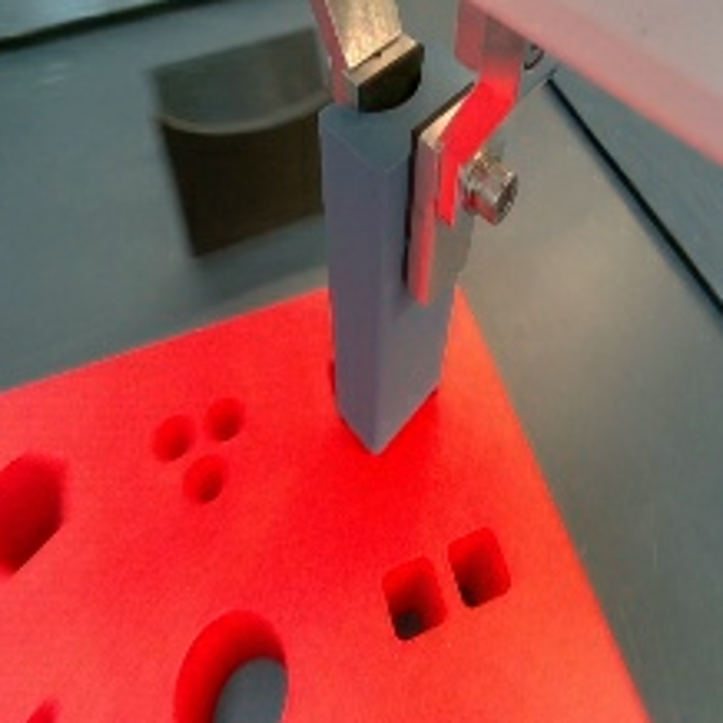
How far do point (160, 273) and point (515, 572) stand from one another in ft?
0.773

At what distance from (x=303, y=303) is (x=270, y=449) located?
57 mm

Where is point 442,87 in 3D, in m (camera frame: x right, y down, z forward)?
(0.021, -0.053, 0.131)

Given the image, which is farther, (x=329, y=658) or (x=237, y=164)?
(x=237, y=164)

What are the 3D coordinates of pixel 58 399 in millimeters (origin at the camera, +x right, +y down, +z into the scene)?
(-123, 12, 212)

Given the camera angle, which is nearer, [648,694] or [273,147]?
[648,694]

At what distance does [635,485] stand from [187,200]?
26.1 centimetres

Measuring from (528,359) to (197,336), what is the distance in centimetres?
17.3

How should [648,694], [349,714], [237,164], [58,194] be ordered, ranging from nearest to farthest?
[349,714] → [648,694] → [237,164] → [58,194]

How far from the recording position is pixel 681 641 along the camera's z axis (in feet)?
0.718

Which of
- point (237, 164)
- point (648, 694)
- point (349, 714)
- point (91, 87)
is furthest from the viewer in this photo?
point (91, 87)

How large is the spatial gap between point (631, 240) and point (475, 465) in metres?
0.199

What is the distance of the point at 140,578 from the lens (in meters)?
0.180

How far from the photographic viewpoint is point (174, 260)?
315 millimetres

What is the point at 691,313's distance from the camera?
298 millimetres

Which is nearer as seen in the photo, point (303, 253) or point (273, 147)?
point (273, 147)

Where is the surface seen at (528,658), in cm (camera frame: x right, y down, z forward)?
(5.5, 7.3, 16.9)

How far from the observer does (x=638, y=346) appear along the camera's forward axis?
11.32 inches

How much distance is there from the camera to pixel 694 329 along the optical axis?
29.3 cm

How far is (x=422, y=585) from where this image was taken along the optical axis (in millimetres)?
192

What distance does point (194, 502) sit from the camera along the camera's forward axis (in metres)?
0.198

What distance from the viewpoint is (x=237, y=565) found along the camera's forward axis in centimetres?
18.2

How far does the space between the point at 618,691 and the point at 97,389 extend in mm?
209
